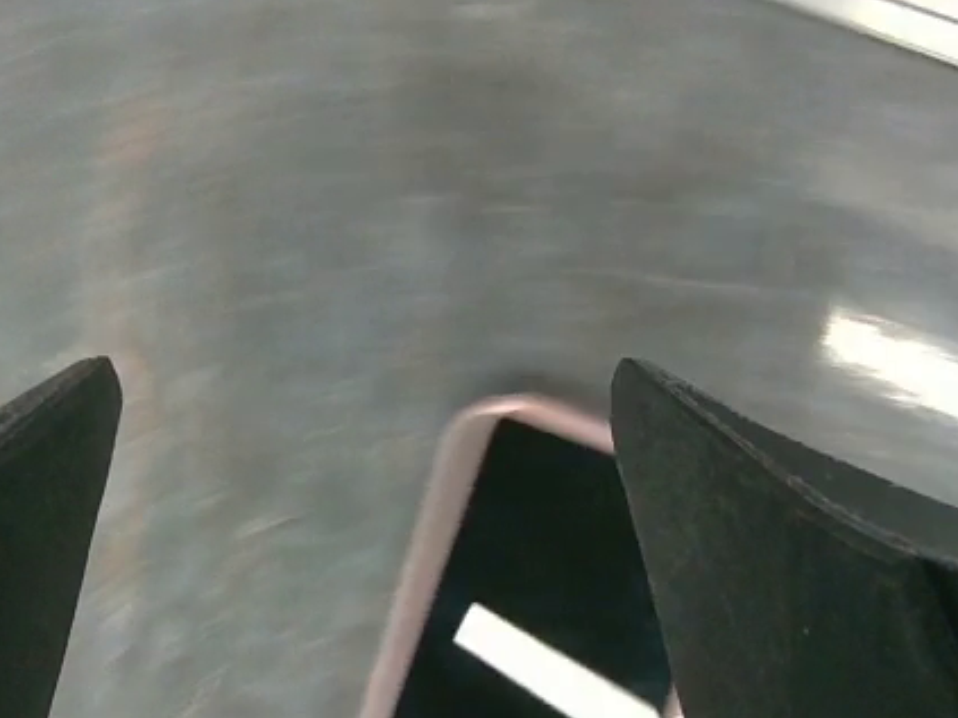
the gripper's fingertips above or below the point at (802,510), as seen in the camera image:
above
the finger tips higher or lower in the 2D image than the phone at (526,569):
higher
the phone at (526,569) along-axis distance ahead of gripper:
9 millimetres
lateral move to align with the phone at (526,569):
right by 43 millimetres
